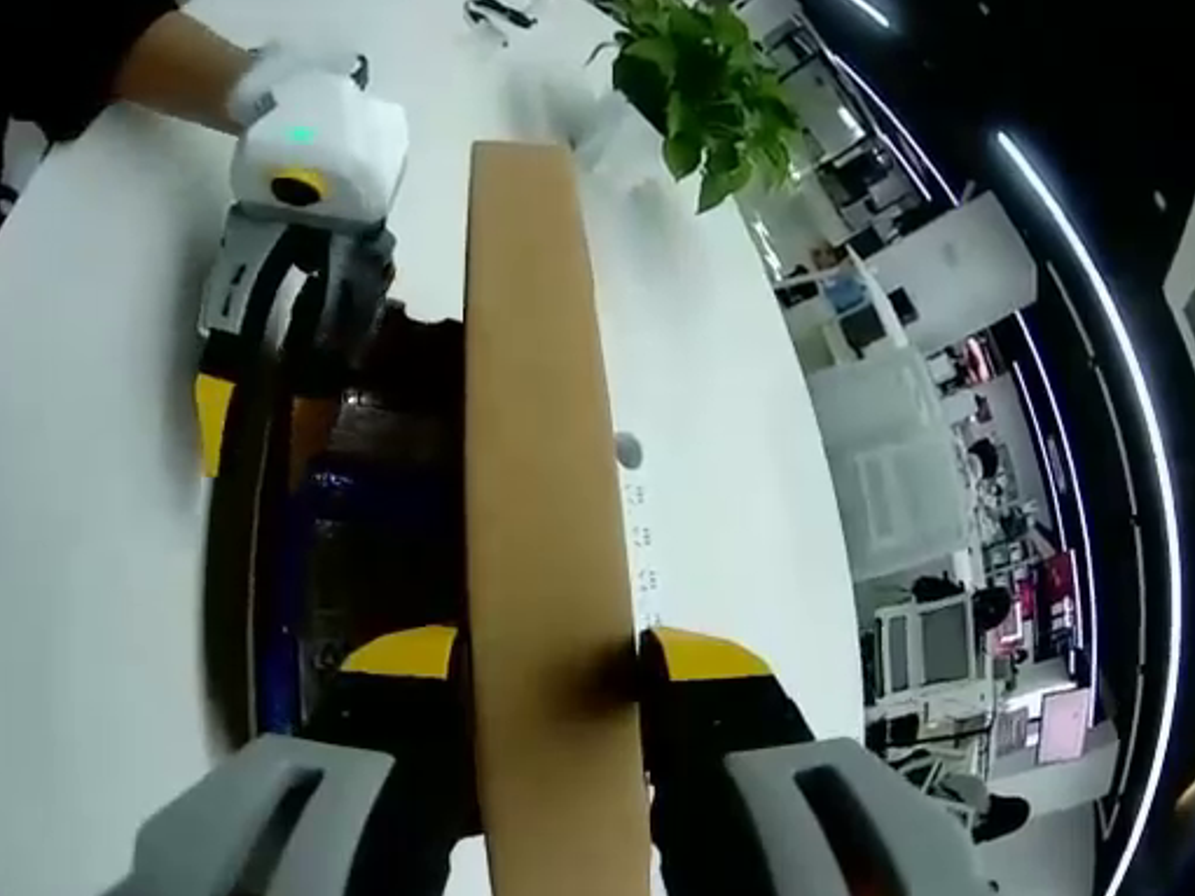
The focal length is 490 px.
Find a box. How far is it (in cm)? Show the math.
Pixel: (550, 579)
Edge pixels: (469, 560), (623, 548)
Span in the image = √((623 - 469)² + (560 - 548)²) = 154 px
Real span ≈ 3.6 cm
Distance from the camera = focal length · real span / span in the image = 490 · 3.6 / 154 = 11.5 cm
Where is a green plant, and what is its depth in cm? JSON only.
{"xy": [700, 80], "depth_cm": 48.9}
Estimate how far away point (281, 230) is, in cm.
20.9
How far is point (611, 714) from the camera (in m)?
0.094
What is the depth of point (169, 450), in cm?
24.3
